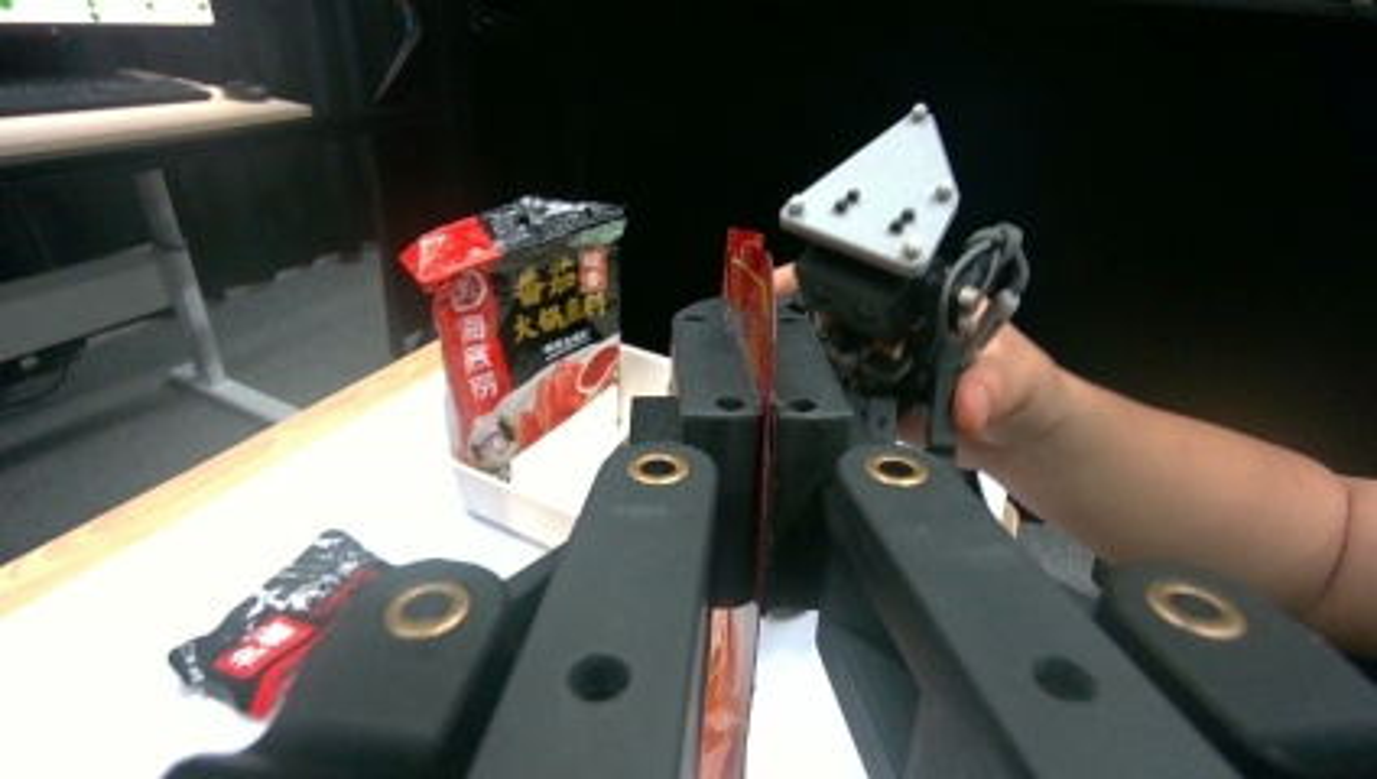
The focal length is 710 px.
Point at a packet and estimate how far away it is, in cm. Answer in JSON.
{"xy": [514, 267], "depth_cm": 44.3}
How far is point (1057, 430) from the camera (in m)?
0.31
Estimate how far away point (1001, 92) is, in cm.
83.3
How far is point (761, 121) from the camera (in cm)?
101.9
